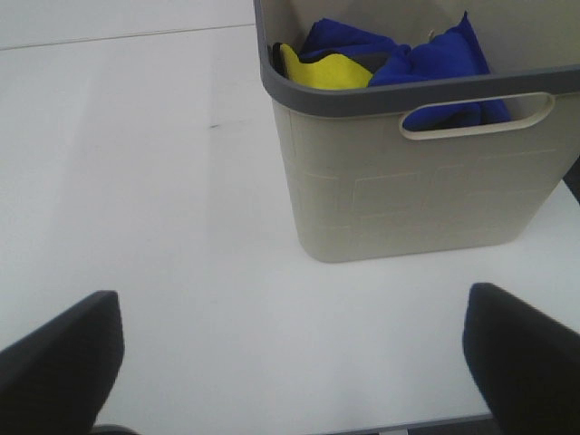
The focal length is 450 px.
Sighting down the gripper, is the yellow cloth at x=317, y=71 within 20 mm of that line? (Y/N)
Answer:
N
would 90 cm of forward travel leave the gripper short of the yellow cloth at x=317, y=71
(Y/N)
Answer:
N
